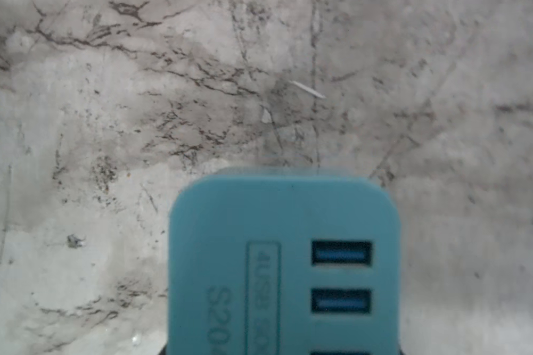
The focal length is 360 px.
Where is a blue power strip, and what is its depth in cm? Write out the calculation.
Pixel: (282, 264)
Opposite edges: (168, 330), (398, 332)
Apparent size = sqrt((398 - 168)^2 + (332 - 330)^2) = 230 px
True size ≈ 5.1 cm
Depth = focal length * true size / apparent size = 360 * 5.1 / 230 = 8.0 cm
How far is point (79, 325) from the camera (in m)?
0.15
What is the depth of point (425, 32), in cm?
12.4
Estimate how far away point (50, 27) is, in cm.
14.7
